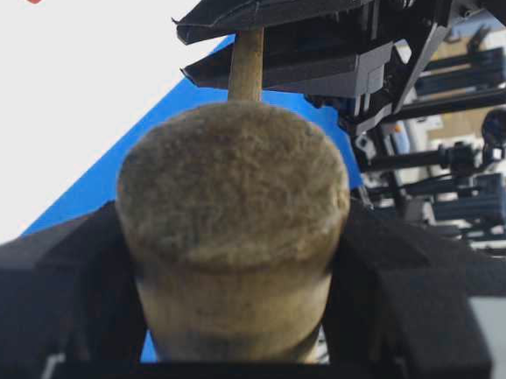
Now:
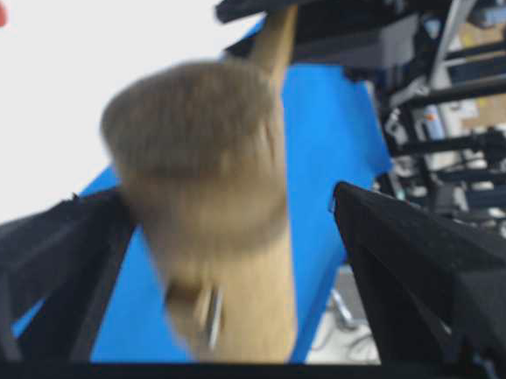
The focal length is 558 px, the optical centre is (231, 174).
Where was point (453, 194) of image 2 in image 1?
[422, 209]
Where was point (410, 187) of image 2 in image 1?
[378, 200]
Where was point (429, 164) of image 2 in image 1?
[398, 179]
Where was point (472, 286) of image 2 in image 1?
on the gripper
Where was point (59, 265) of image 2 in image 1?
on the gripper
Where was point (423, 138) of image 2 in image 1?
[391, 152]
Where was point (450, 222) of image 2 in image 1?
on the gripper
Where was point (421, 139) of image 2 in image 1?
[389, 153]
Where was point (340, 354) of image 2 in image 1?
hidden
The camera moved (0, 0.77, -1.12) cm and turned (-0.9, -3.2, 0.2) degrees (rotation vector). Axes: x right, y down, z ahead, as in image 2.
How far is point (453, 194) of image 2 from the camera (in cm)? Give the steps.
Same point in image 1: (422, 209)
Lens distortion: small
Without the rotation = (422, 209) rotated by (0.9, 3.2, -0.2) degrees = (457, 200)
Parallax in y = 200 - 194 = 6 px, too small to triangulate
Estimated depth ≈ 91.6 cm
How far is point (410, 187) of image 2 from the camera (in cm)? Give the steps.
Same point in image 1: (378, 200)
Lens distortion: small
Without the rotation = (378, 200) rotated by (0.9, 3.2, -0.2) degrees = (412, 191)
Parallax in y = 191 - 187 = 4 px, too small to triangulate
Estimated depth ≈ 87.1 cm
